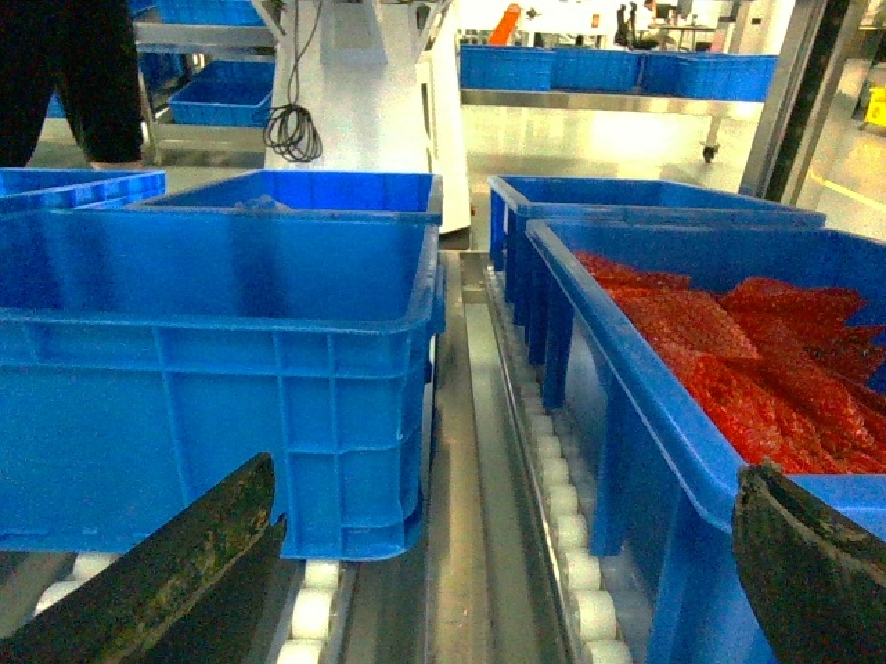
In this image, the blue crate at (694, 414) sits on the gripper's right.
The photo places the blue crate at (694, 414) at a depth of 22.0 cm.
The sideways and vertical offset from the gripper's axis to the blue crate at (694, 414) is 8.5 cm to the right and 6.4 cm down.
